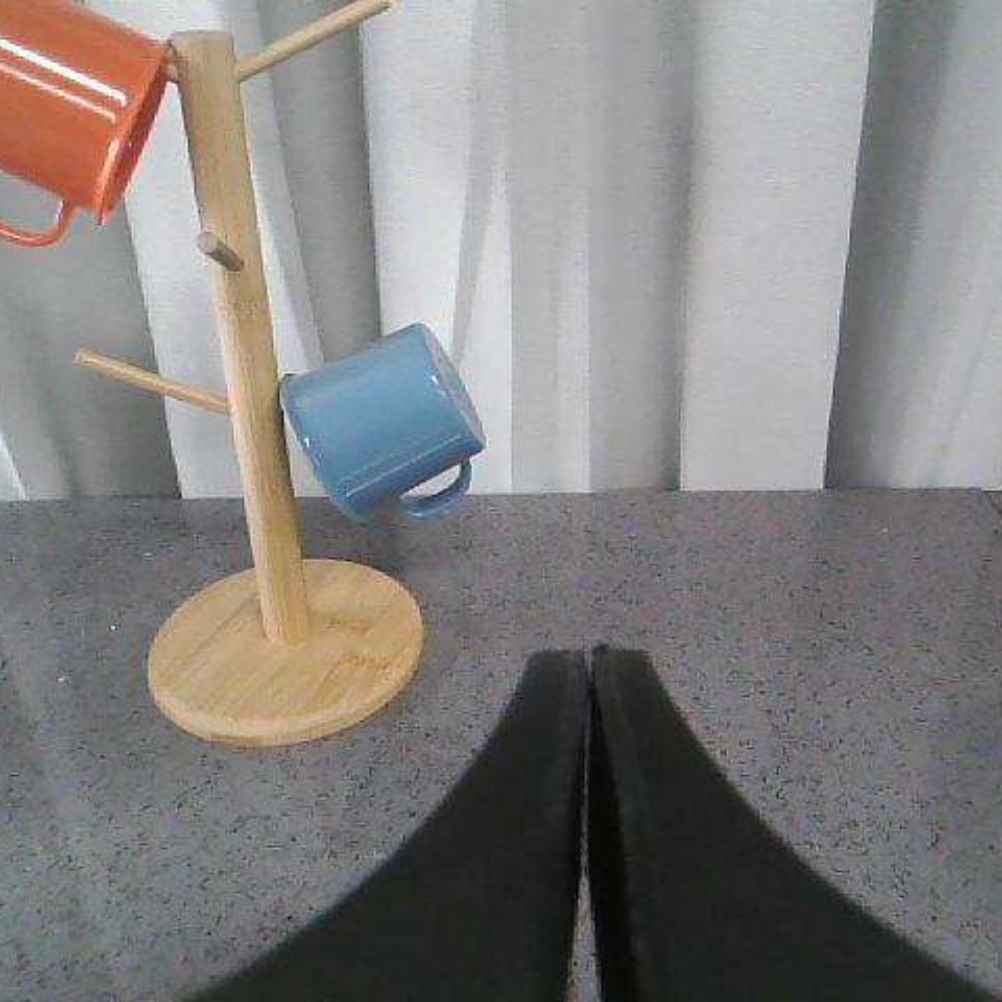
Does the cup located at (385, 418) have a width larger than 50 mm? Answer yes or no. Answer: Yes.
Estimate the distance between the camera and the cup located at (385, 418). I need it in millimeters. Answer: 445 mm.
